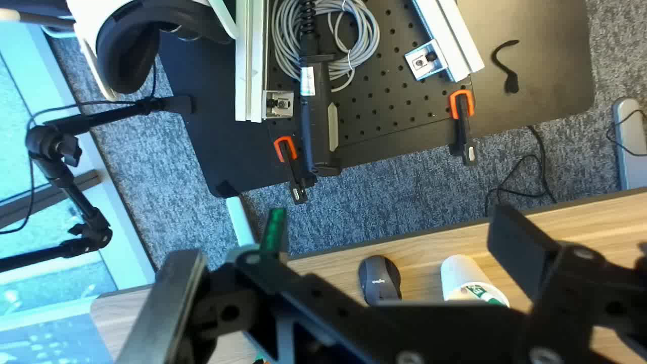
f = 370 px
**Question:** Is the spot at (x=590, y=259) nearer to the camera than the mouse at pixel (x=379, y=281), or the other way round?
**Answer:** the spot at (x=590, y=259)

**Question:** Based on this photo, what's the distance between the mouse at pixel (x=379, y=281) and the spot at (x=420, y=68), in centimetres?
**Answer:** about 33.6 cm

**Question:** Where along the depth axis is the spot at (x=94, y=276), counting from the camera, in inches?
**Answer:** about 67.1 in

